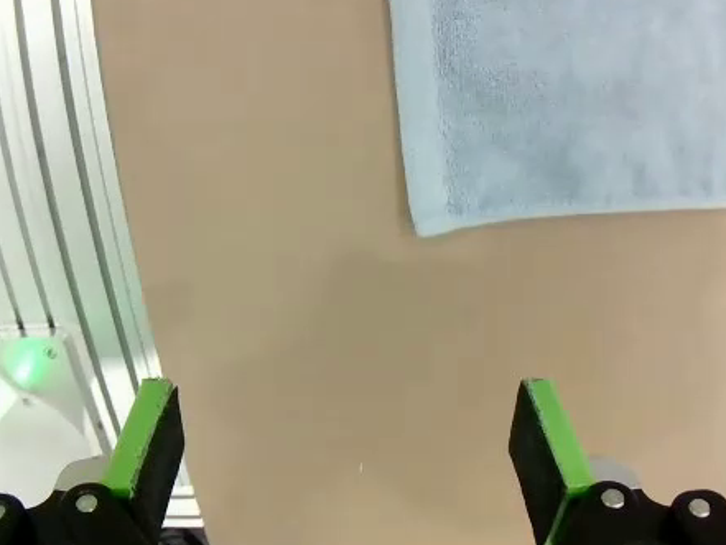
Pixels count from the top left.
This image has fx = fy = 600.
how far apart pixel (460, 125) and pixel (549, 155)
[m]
About 0.05m.
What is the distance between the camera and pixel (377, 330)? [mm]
About 301mm.
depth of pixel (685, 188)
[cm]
About 28cm.
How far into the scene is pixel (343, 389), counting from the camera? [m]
About 0.32m.
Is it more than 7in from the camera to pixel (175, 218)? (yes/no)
Yes.
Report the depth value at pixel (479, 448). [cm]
About 34cm.
